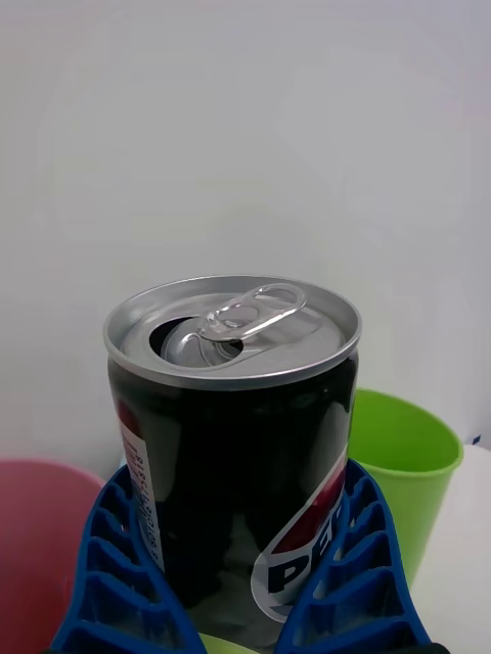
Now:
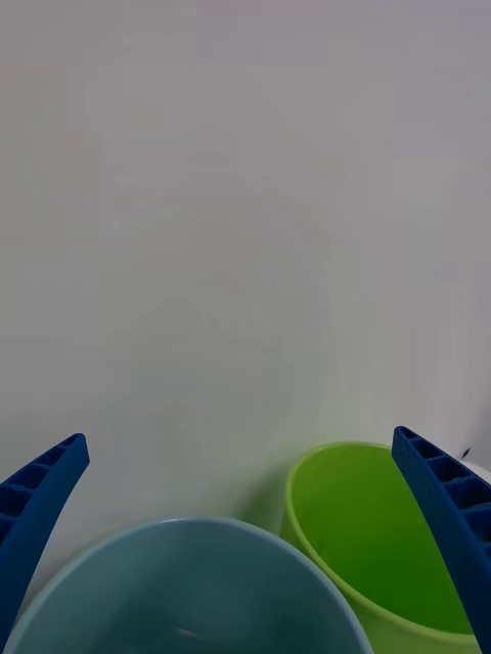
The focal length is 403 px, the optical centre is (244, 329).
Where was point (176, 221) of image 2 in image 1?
[220, 220]
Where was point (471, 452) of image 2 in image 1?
[481, 439]
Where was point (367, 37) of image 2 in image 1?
[338, 108]
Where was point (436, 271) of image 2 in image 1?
[413, 262]
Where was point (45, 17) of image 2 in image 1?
[160, 123]
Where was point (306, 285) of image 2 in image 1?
[304, 265]
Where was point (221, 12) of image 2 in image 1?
[245, 107]
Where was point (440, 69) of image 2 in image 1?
[397, 121]
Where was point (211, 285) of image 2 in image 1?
[241, 260]
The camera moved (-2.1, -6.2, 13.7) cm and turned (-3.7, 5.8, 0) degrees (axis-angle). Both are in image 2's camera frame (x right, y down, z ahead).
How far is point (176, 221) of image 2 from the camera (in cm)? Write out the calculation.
Same point in image 1: (220, 220)
Lens distortion: small
With the camera's turn undone = (220, 220) rotated by (3.7, -5.8, 0) degrees = (178, 190)
Disparity in y = 190 − 221 = -31 px
Pixels from centre = 190 − 329 = -139 px
Depth = (focal length × move down − pixels from centre × move ahead) / disparity = (403 × (-6.2) − (-139) × 13.7) / (-31) = (-2498.6 − (-1904.3)) / (-31) = -594.3 / (-31) = 19.2 cm
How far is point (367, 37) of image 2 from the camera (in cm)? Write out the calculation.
Same point in image 1: (338, 108)
Lens distortion: small
With the camera's turn undone = (338, 108) rotated by (3.7, -5.8, 0) degrees = (299, 77)
Disparity in x = 299 − 367 = -68 px
Pixels from centre = 299 − 244 = 55 px
Depth = (focal length × move right − pixels from centre × move ahead) / disparity = (403 × (-2.1) − 55 × 13.7) / (-68) = (-846.3 − 753.5) / (-68) = -1599.8 / (-68) = 23.5 cm
